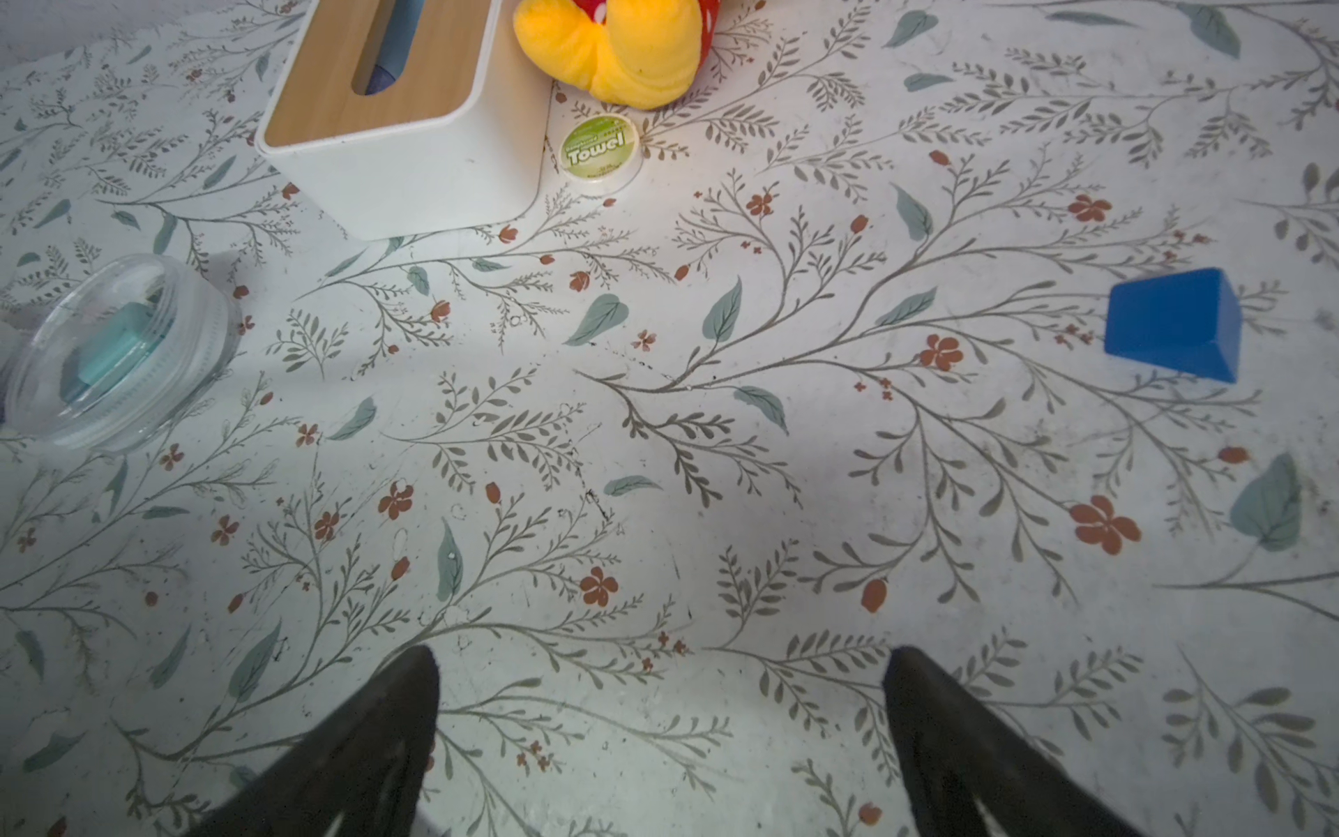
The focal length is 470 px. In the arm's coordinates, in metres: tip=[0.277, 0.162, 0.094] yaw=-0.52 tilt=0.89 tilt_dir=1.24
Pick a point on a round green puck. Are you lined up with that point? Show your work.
Round green puck: pixel (600, 151)
Where the gripper would land if lowered vertically: (718, 656)
Offset right in the image ~ -0.052 m
Offset up in the image ~ 0.230 m
Image right, in the arm's axes = (cos(yaw), sin(yaw)) = (cos(-0.52), sin(-0.52)) = (0.868, -0.497)
Image up, in the arm's axes = (-sin(yaw), cos(yaw)) = (0.497, 0.868)
Move = offset right * image right + offset up * image up = -0.052 * (0.868, -0.497) + 0.230 * (0.497, 0.868) = (0.069, 0.225) m
Target = tip + move = (0.277, 0.162) + (0.069, 0.225) = (0.346, 0.387) m
Distance to move = sqrt(0.069**2 + 0.225**2) = 0.235 m
Lined up (within 0.02 m)? 0.235 >= 0.02, so no
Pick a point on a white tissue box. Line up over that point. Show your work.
White tissue box: pixel (405, 173)
Where the gripper would land if lowered vertically: (718, 656)
Offset right in the image ~ -0.141 m
Offset up in the image ~ 0.202 m
Image right, in the arm's axes = (cos(yaw), sin(yaw)) = (cos(-0.52), sin(-0.52)) = (0.868, -0.497)
Image up, in the arm's axes = (-sin(yaw), cos(yaw)) = (0.497, 0.868)
Move = offset right * image right + offset up * image up = -0.141 * (0.868, -0.497) + 0.202 * (0.497, 0.868) = (-0.022, 0.245) m
Target = tip + move = (0.277, 0.162) + (-0.022, 0.245) = (0.255, 0.407) m
Distance to move = sqrt((-0.022)**2 + 0.245**2) = 0.246 m
Lined up to begin with (within 0.02 m)? 0.246 >= 0.02, so no
